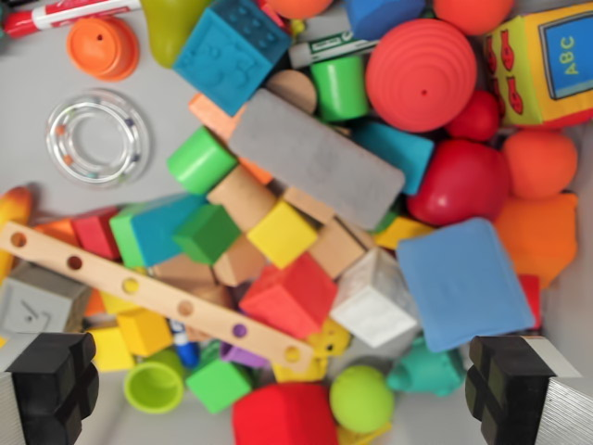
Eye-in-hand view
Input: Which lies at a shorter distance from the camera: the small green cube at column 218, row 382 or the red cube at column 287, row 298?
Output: The red cube
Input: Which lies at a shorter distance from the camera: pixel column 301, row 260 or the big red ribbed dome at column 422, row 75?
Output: The big red ribbed dome at column 422, row 75
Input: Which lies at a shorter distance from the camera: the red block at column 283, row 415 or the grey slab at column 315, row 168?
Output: The grey slab
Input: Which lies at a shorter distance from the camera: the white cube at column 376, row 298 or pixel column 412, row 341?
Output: The white cube at column 376, row 298
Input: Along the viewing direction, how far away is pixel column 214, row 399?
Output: 0.46 m
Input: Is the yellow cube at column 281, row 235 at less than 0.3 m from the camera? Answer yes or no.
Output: No
